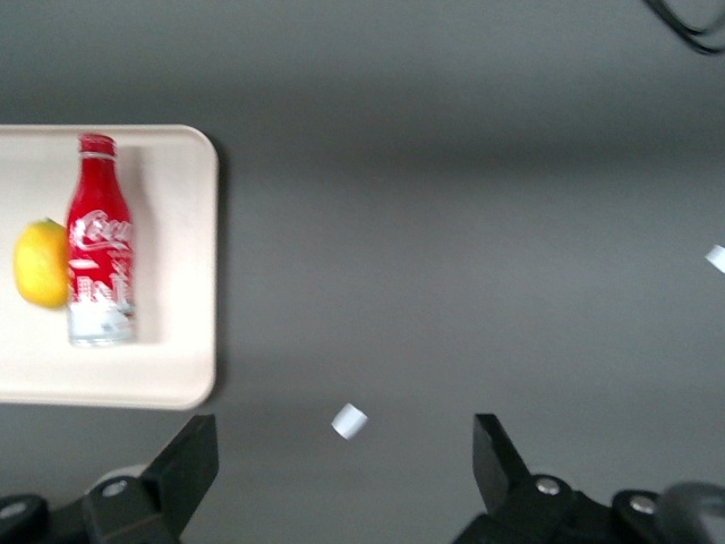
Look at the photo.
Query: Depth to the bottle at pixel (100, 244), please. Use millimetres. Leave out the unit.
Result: 370
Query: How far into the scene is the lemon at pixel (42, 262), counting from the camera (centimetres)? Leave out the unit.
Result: 37
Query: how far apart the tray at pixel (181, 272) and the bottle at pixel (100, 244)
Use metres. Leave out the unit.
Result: 0.07
